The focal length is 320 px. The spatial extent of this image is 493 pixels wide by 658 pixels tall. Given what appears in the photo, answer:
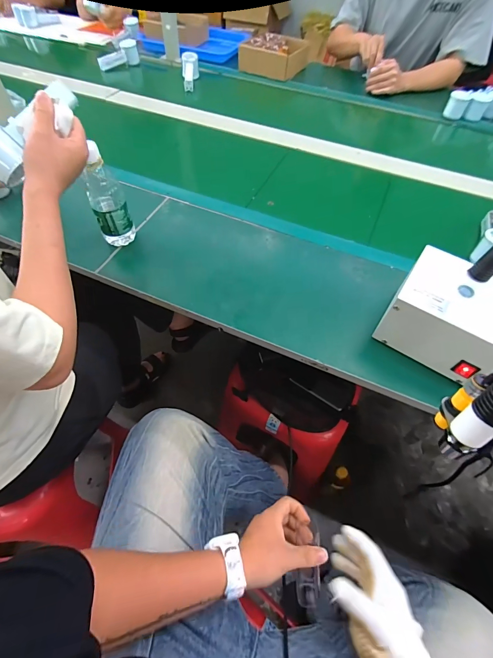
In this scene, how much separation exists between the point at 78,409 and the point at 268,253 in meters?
0.46

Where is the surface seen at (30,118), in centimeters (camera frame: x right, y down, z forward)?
(-28.0, -27.3, 41.3)

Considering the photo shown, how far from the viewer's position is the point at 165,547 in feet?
1.50

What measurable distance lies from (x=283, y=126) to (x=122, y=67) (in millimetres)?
708

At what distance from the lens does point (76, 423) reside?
1.890 ft

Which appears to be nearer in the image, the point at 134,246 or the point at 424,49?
the point at 134,246

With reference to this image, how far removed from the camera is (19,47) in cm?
161.8

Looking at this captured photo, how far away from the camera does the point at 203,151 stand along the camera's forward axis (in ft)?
4.82

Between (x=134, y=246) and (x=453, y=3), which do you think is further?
(x=453, y=3)

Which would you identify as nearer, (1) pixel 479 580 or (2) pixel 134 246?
(2) pixel 134 246

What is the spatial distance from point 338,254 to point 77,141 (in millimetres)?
464

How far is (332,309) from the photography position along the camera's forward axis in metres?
0.56

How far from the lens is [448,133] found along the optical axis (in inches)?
40.27

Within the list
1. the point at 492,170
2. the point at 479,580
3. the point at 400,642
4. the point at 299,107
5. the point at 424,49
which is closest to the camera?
the point at 400,642

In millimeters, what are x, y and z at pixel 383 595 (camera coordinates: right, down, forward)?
(177, 345, 411)

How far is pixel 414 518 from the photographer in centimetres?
95.9

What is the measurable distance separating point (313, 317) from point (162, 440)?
13.15 inches

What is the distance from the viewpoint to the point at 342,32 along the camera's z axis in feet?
3.99

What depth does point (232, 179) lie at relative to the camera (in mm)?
1514

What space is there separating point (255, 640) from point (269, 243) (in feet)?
2.06

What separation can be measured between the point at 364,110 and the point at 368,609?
134.7 cm

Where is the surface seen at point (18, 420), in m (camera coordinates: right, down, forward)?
(-0.341, 0.136, 0.475)

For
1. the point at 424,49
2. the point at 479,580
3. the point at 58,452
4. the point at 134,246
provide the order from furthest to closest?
the point at 424,49 → the point at 479,580 → the point at 134,246 → the point at 58,452
